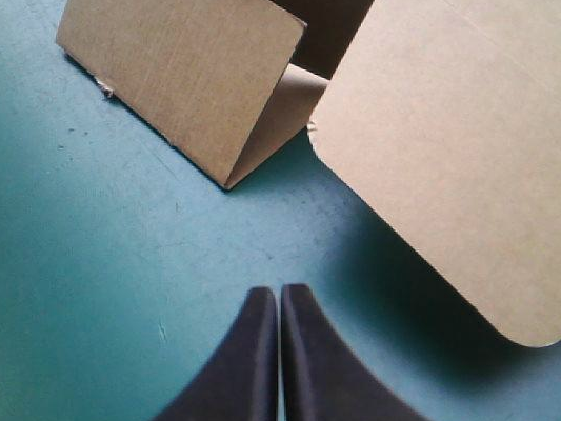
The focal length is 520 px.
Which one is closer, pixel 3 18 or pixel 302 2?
pixel 302 2

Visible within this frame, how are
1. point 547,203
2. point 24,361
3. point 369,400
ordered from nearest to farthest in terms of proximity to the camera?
1. point 369,400
2. point 547,203
3. point 24,361

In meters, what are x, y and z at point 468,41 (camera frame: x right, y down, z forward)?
(0.062, -0.056, 0.172)

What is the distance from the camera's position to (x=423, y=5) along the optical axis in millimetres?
177

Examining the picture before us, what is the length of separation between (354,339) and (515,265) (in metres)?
0.092

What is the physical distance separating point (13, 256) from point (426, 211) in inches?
8.62

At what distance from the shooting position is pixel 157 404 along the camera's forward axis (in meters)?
0.237

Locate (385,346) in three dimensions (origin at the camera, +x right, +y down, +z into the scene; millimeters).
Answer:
(48, 62, 243)

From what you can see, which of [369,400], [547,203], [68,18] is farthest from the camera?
[68,18]

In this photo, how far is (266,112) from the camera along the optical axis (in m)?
0.319

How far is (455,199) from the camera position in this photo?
0.597ft

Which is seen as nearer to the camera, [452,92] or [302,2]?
[452,92]

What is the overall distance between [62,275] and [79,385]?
2.33 inches

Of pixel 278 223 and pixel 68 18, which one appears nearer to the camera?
pixel 278 223

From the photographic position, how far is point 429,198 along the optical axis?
7.32 inches

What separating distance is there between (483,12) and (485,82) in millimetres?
22

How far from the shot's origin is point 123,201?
29.4 cm

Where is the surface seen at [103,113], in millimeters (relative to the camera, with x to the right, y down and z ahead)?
(-113, -63, 331)

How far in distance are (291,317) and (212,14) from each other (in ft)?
0.720

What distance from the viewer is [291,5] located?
0.270 m

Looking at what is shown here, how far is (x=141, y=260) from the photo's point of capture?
274 mm

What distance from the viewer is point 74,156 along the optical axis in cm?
31.4

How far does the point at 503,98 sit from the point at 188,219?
17.3 cm
